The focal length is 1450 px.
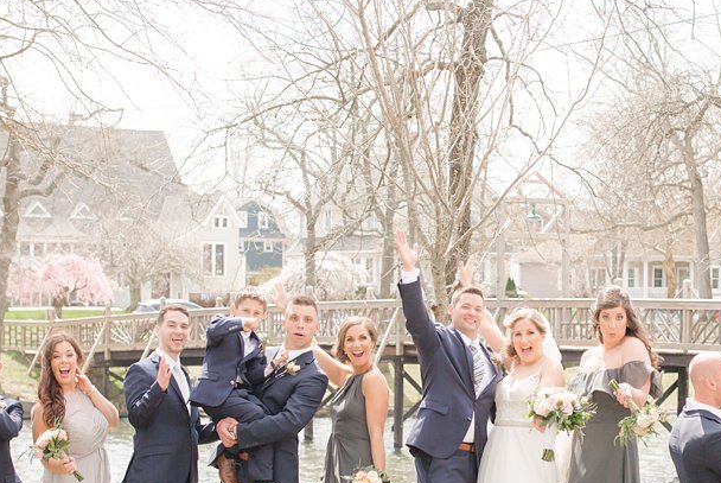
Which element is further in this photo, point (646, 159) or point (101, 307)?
point (101, 307)

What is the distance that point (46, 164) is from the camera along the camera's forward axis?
33.5ft

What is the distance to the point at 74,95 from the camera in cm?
927

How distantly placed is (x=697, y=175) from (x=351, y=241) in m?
39.5

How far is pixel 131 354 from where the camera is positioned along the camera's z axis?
4268 cm

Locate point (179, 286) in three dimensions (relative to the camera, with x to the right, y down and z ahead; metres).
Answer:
(-9.74, 2.49, 80.51)

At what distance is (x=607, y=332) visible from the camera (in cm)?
841

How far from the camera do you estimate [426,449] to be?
339 inches

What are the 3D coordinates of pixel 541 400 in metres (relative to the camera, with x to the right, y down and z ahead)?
(1.01, 0.89, 8.04)

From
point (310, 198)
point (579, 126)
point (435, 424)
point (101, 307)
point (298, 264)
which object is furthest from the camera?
point (101, 307)

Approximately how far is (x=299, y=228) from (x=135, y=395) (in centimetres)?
5072

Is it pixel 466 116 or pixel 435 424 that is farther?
pixel 466 116

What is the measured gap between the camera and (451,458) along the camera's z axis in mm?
8671

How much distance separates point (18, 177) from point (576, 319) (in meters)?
14.2

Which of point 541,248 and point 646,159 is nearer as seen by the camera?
point 646,159

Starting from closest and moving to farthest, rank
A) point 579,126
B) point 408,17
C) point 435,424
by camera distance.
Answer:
point 435,424 < point 408,17 < point 579,126

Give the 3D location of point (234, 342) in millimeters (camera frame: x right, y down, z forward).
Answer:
(-761, 617, 8962)

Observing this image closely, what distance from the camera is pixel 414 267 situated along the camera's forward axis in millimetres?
8705

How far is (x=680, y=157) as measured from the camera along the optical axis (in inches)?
939

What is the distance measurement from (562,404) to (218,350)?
217 cm

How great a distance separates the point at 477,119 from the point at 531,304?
19.4 metres

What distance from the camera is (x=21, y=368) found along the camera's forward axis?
46.7 m

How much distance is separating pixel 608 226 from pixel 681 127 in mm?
2091
